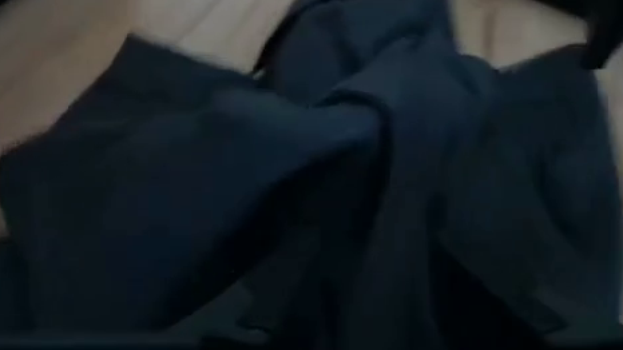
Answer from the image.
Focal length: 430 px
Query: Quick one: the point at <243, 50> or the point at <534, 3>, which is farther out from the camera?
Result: the point at <534, 3>
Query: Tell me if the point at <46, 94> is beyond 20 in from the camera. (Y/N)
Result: N
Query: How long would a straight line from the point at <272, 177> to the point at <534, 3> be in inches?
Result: 20.1 in
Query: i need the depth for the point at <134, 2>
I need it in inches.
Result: 15.2 in
